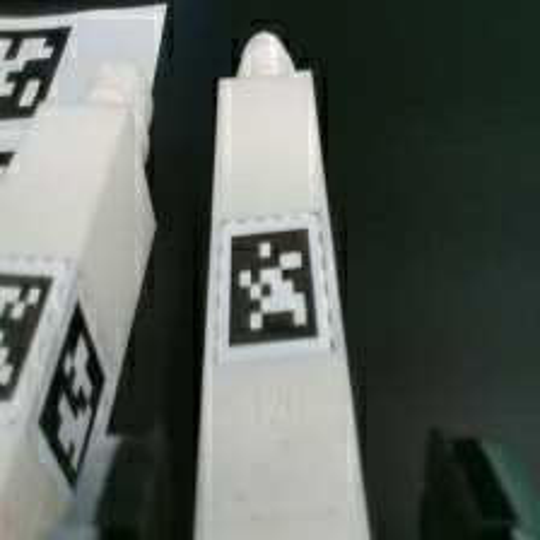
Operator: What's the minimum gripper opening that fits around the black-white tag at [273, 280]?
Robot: Best guess: 2.3 centimetres.
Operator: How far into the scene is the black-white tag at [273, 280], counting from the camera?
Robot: Roughly 8.5 centimetres.
